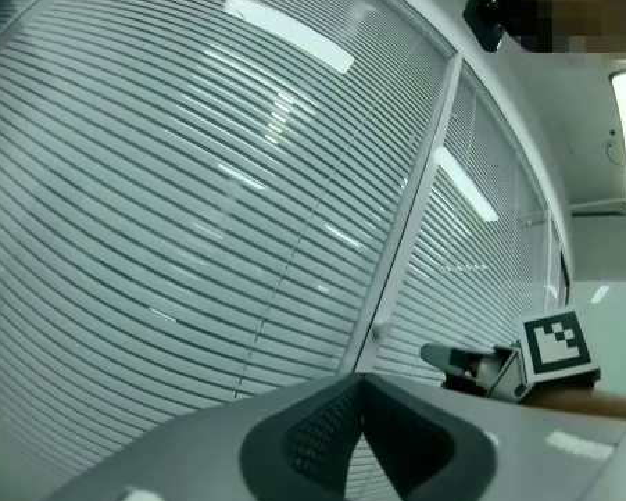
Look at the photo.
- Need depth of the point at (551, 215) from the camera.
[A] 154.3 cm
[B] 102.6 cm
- B
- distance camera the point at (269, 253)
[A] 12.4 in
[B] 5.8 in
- A
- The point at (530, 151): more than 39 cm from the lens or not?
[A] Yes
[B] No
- A
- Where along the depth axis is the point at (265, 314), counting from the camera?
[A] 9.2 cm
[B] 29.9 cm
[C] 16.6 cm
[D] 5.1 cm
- B
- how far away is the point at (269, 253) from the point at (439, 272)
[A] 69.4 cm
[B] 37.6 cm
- B
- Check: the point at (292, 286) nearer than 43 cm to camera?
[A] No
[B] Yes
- B
